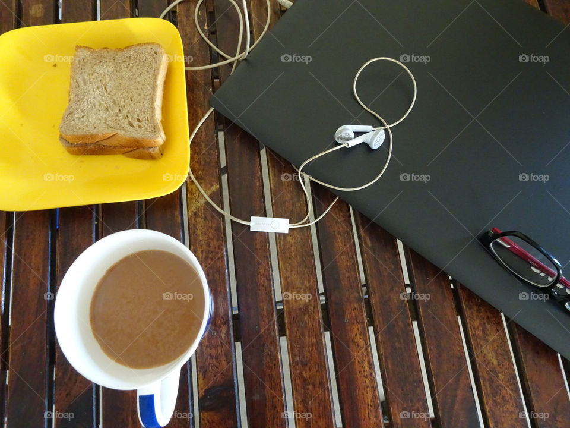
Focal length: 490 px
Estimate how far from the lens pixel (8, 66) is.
42.7 centimeters
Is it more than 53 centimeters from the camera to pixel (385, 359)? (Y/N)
N
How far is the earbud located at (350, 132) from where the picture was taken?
39.0 centimeters
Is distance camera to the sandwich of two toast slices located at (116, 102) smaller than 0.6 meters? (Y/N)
Y
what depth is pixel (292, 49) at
42.2 centimeters
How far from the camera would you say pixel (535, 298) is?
37.2 centimeters
